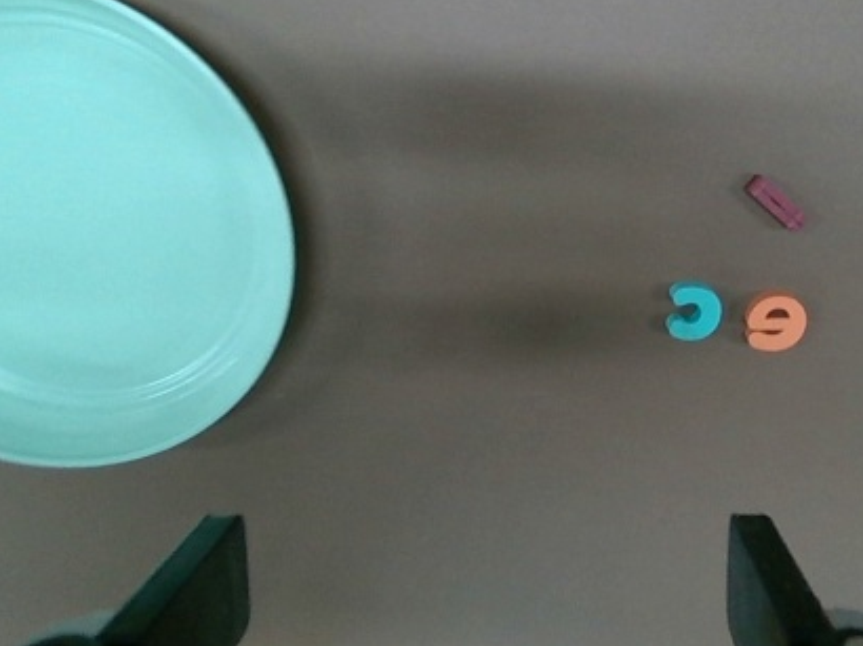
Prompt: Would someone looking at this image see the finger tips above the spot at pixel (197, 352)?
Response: No.

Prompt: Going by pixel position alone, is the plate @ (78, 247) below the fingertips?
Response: No.

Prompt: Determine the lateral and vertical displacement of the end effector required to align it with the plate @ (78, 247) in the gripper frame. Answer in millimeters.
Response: Move 178 mm left and 38 mm up.

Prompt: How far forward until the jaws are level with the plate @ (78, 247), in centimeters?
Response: I'd say 16.9 cm.

